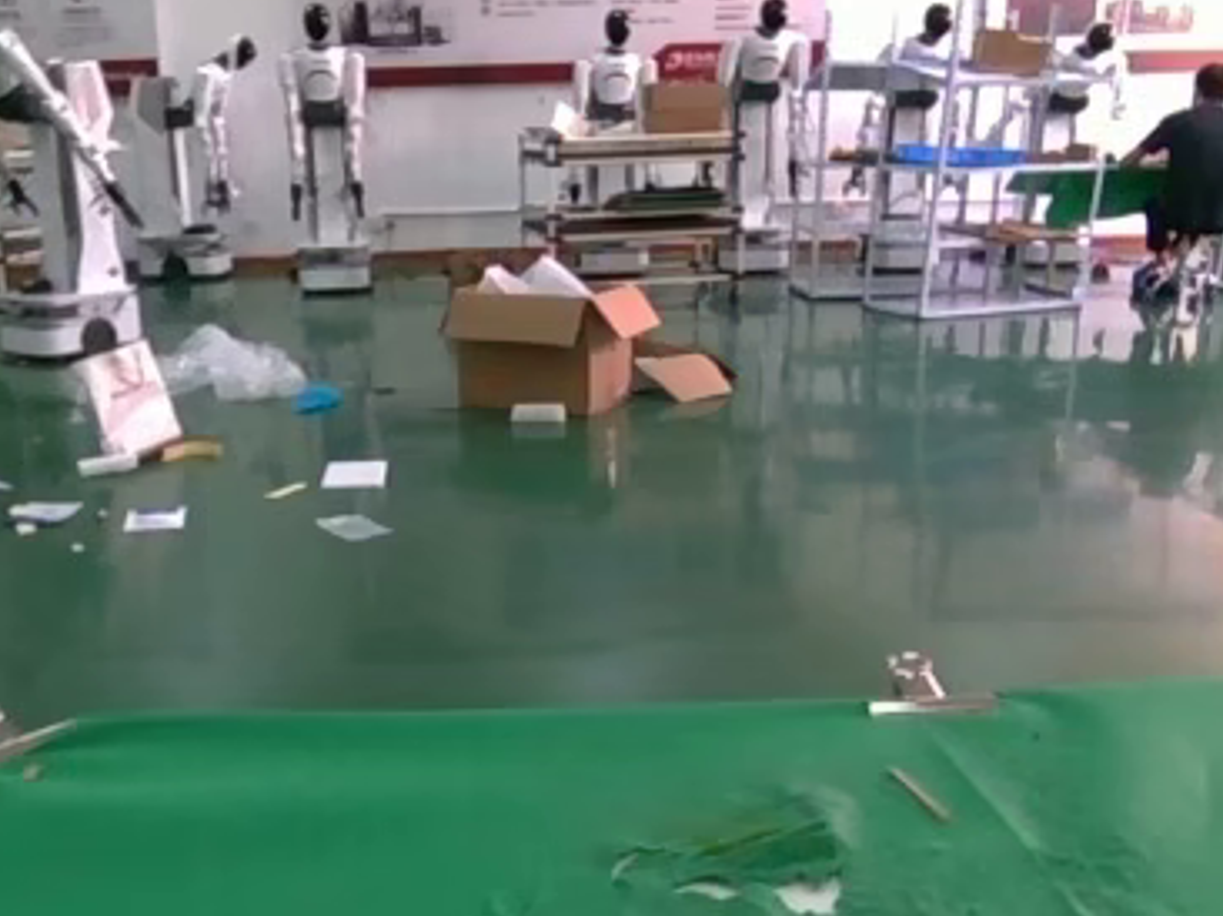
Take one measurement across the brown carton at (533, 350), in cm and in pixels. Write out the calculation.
Real span ≈ 59.5 cm
Endpoints: (456, 352), (630, 349)
Span in pixels = √((630 - 456)² + (352 - 349)²) = 174 px
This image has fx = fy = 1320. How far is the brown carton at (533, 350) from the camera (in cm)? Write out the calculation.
Depth = focal length × real span / span in pixels = 1320 × 59.5 / 174 = 451.4 cm
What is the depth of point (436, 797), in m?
0.726
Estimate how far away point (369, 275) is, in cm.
646.3
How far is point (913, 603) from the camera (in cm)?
300.2
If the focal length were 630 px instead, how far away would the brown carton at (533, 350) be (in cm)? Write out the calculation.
Depth = focal length × real span / span in pixels = 630 × 59.5 / 174 = 215.4 cm
